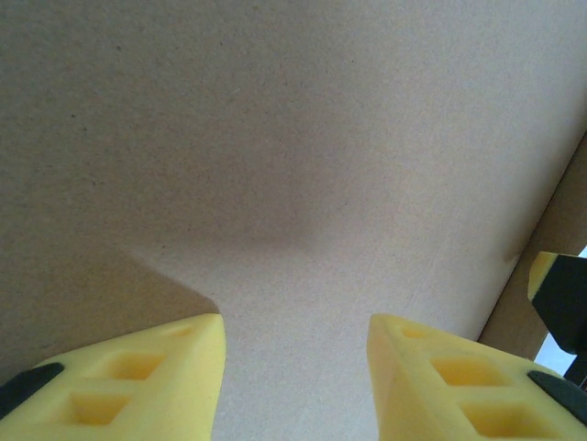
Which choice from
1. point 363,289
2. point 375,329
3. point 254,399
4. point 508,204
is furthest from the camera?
point 508,204

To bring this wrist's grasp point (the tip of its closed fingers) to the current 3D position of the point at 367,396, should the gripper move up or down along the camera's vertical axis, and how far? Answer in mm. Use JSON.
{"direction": "down", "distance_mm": 59}

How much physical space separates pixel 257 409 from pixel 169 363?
64mm

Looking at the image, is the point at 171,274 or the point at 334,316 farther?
the point at 334,316

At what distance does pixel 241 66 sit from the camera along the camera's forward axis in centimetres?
7.1

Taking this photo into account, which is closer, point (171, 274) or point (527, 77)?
point (171, 274)

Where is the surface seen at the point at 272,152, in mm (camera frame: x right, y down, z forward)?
(-5, -16, 84)

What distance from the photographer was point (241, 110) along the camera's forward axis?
0.244 ft

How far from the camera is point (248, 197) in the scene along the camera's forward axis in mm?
84

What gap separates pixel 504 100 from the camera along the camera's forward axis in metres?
0.156

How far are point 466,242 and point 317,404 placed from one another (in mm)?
112

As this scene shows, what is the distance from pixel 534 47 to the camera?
0.510 feet

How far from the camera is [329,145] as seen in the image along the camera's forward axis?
0.313ft

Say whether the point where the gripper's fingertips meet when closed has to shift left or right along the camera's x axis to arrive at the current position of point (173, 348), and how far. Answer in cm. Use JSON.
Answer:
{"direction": "left", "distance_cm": 2.5}

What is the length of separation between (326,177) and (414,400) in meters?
0.058

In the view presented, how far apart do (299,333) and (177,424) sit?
0.193 feet

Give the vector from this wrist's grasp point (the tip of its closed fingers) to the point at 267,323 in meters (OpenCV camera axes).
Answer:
(-0.008, 0.001, 0.010)

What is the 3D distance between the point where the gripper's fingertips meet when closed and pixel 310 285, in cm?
2.0

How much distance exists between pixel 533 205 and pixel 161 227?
26.7cm

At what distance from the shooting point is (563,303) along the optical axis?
0.686ft

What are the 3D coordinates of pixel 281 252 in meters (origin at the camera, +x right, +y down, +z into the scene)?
(-0.003, 0.009, 0.098)

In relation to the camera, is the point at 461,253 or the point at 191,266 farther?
the point at 461,253

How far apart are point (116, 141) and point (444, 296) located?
0.603 feet

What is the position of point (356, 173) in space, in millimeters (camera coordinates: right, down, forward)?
(19, -14, 107)

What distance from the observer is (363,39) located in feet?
0.292

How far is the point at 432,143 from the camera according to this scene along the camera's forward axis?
129mm

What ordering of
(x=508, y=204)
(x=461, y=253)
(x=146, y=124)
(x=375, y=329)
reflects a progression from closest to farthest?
(x=146, y=124)
(x=375, y=329)
(x=461, y=253)
(x=508, y=204)
